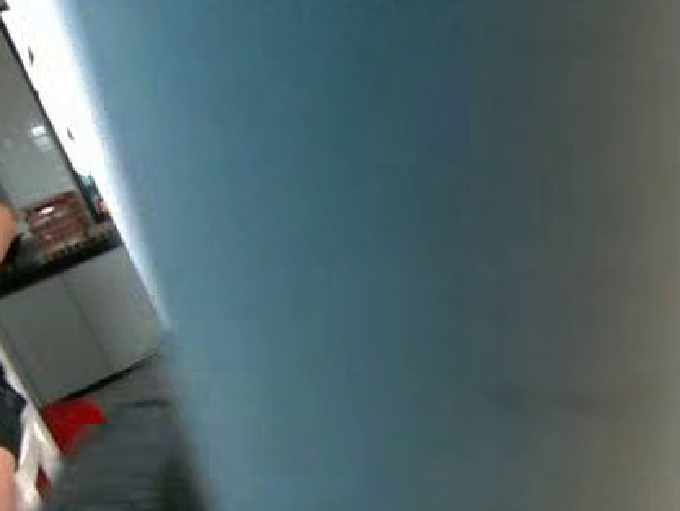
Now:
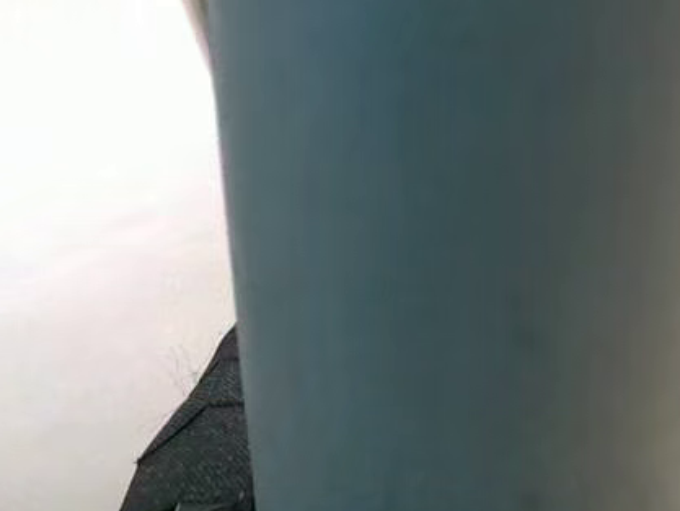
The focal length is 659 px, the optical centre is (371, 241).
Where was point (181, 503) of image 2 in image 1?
on the gripper
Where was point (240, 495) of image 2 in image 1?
on the gripper
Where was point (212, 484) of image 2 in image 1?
on the gripper
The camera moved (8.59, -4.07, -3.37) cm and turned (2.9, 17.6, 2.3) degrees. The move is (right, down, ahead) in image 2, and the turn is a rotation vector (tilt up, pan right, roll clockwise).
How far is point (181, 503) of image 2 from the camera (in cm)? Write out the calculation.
In image 1: it moves with the camera, so can't triangulate
Depth by eye ≈ 6.2 cm
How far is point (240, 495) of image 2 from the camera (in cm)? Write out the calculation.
In image 1: it moves with the camera, so can't triangulate
Depth by eye ≈ 6.2 cm
